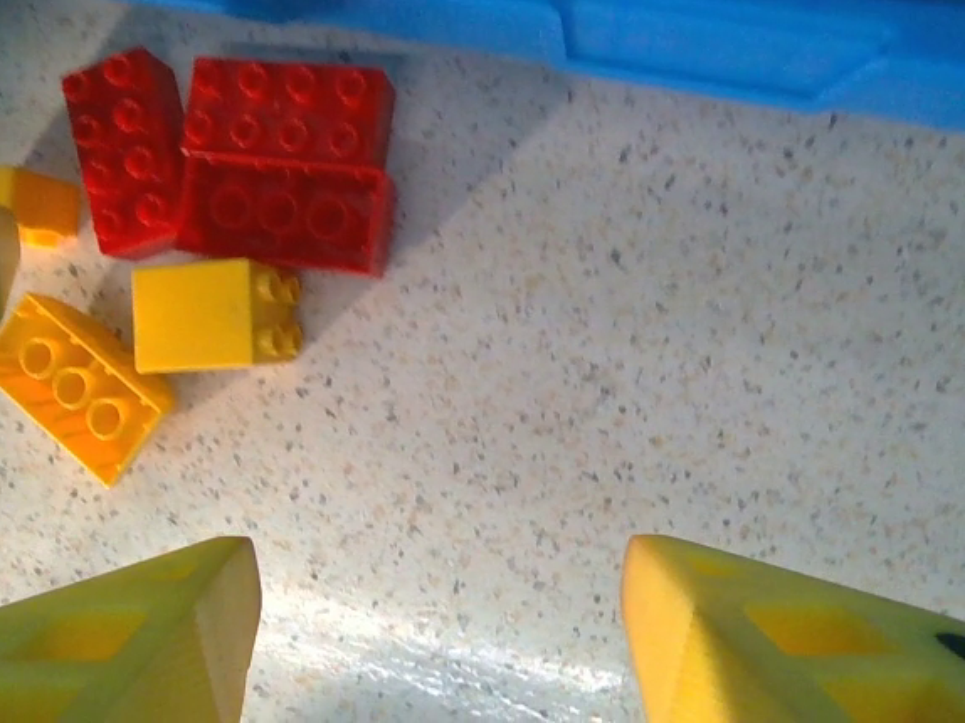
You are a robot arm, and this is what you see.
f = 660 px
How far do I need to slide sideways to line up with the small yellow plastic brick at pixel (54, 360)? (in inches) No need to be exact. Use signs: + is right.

-5

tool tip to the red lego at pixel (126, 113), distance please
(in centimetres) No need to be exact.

19

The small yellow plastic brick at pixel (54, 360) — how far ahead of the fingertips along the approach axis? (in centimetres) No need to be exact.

12

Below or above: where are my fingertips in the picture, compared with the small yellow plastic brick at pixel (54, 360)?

below

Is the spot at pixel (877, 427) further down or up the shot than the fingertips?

up

